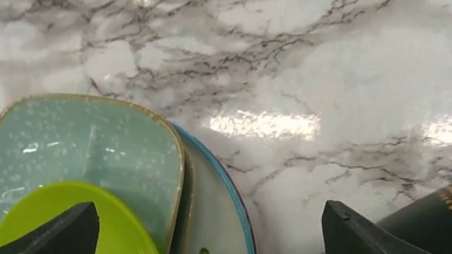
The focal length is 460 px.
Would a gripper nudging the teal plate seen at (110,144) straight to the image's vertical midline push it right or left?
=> right
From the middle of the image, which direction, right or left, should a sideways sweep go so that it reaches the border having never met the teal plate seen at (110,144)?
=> right
